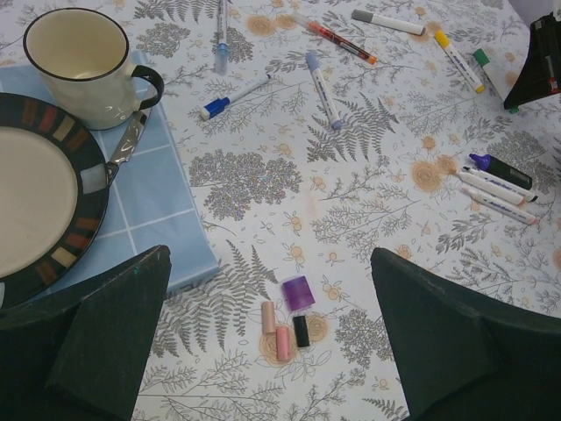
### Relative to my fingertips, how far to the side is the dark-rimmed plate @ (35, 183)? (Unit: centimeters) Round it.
I'd say 24 cm to the left.

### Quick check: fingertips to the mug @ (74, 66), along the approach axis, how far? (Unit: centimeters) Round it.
It's 27 cm.

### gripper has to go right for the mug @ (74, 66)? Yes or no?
no

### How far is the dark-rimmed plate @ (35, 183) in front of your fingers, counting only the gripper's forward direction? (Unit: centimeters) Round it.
Around 16 cm forward.

